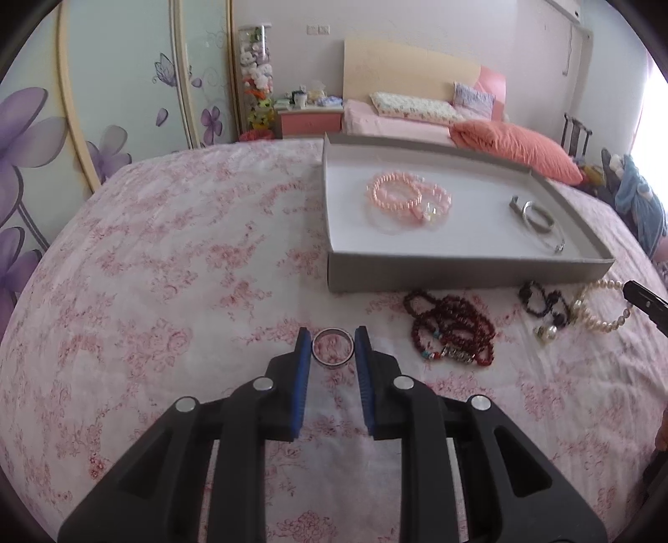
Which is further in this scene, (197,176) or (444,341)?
(197,176)

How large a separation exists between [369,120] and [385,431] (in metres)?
1.648

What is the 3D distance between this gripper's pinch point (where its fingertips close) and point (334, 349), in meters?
0.011

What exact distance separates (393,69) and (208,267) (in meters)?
2.158

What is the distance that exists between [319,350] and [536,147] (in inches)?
55.94

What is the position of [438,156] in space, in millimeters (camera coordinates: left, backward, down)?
(-137, -291, -152)

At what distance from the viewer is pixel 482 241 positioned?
0.204 metres

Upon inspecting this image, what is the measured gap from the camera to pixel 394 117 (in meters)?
1.447

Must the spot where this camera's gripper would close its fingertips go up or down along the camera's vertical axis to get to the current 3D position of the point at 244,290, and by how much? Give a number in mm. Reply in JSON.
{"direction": "up", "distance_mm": 23}

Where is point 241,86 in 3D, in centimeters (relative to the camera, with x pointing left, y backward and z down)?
(71.3, -152.1, -145.5)

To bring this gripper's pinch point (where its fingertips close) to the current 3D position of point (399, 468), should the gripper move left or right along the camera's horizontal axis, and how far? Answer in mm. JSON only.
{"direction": "right", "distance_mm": 32}

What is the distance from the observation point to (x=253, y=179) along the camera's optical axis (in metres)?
0.263

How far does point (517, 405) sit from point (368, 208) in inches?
7.74

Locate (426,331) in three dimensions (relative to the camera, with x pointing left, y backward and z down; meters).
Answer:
(-0.057, -0.146, 0.036)

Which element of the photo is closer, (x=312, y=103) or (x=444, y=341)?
(x=444, y=341)

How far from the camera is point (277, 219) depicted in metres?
0.213

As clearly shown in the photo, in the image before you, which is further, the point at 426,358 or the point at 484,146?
the point at 484,146

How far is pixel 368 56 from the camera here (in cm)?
143.7

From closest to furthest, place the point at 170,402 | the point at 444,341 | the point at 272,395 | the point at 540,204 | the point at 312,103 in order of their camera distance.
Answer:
1. the point at 272,395
2. the point at 170,402
3. the point at 444,341
4. the point at 540,204
5. the point at 312,103

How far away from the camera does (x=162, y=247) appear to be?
18.9cm

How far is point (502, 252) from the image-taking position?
197 mm

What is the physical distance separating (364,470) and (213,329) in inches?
4.56

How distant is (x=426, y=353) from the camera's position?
0.443ft

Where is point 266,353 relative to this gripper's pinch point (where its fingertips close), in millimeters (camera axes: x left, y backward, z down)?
(37, -4, 10)

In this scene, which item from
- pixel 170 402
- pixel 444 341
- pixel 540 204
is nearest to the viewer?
pixel 170 402

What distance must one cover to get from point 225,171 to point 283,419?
11.84 inches

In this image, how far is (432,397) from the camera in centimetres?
6.5
